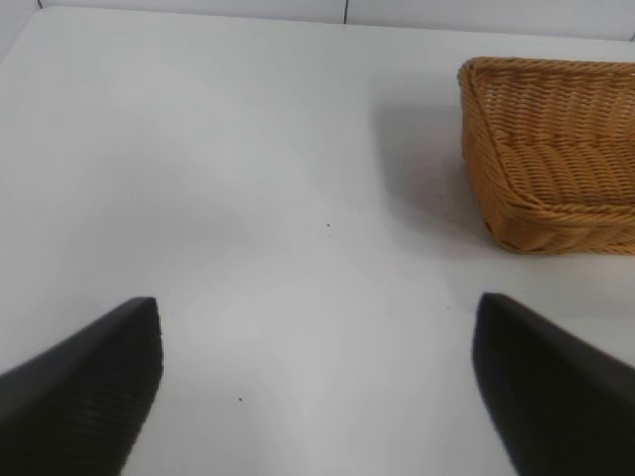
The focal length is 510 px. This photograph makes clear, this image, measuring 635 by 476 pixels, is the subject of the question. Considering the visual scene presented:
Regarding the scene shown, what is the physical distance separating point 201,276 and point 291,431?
0.475 ft

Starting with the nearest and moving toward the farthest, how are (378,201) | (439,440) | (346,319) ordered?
(439,440)
(346,319)
(378,201)

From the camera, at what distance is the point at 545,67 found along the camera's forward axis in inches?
19.23

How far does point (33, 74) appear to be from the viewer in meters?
0.565

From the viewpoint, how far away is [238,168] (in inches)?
19.72

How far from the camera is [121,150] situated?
1.656 ft

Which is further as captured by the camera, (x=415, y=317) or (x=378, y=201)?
(x=378, y=201)

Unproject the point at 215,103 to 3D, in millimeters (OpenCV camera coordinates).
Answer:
(-118, -131, 559)

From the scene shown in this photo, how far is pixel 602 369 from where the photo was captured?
0.084 metres

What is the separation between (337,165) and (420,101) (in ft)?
0.473

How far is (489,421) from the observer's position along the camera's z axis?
362mm

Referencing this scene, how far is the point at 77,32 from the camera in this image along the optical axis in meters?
0.620

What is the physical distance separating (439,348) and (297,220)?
16.6 cm

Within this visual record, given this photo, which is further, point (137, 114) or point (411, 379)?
point (137, 114)

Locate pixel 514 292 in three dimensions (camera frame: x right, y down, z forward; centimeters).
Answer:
(16.0, 5.7, 43.1)

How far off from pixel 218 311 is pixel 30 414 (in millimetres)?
336

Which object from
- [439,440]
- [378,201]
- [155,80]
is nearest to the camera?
[439,440]

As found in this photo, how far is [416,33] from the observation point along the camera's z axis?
0.673 m

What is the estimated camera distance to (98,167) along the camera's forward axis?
19.23 inches

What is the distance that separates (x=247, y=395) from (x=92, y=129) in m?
0.322

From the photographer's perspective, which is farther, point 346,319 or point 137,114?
point 137,114

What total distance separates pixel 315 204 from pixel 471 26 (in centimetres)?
37.9

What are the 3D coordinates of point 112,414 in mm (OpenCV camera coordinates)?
(-40, 36, 98)
